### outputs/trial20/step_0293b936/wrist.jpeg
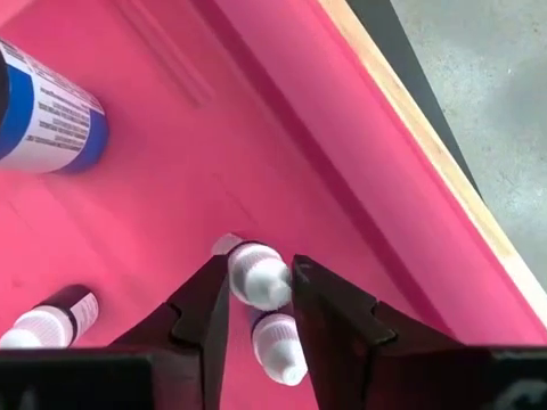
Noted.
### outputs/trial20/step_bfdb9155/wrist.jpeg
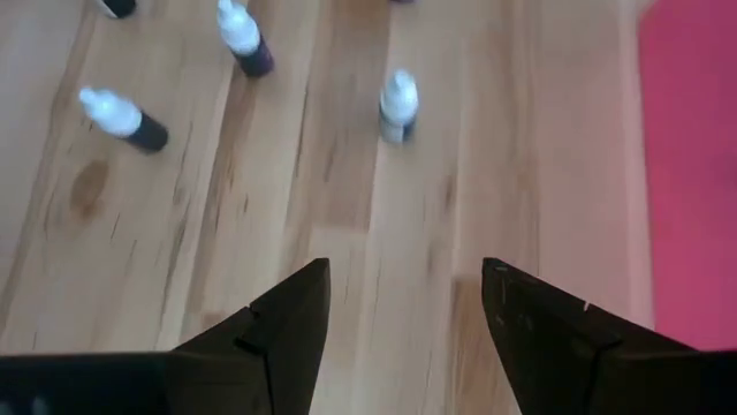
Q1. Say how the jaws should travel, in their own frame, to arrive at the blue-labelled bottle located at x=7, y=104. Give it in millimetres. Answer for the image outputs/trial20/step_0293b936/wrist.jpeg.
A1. left by 58; up by 49; back by 14

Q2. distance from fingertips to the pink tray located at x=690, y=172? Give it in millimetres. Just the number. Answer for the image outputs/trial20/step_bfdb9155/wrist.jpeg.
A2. 184

